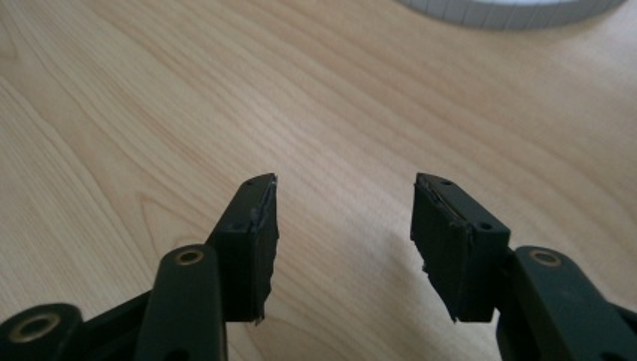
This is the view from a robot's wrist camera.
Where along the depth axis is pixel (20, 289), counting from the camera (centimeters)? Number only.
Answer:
14.2
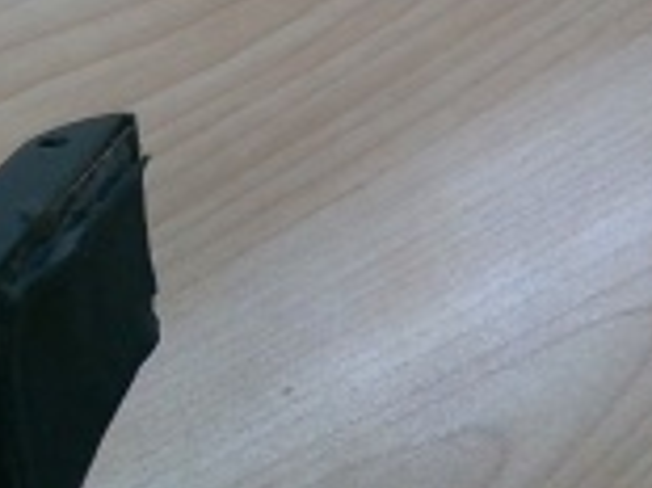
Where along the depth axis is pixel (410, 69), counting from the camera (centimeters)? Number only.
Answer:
19.8
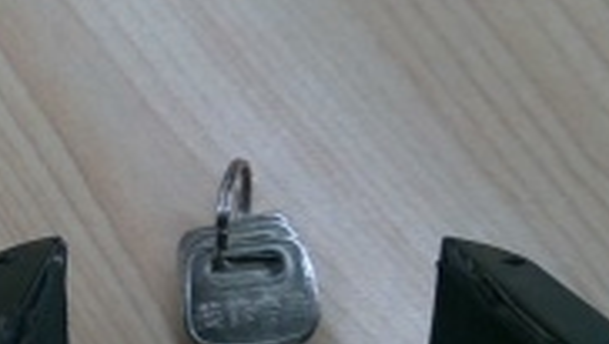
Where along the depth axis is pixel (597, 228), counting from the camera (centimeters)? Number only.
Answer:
15.6
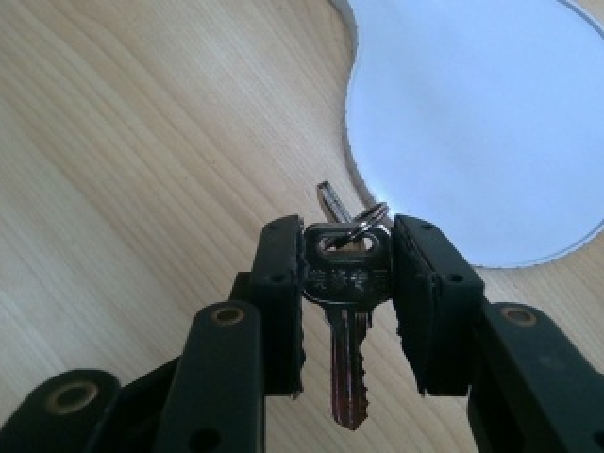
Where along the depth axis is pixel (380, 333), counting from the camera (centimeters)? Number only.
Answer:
22.5
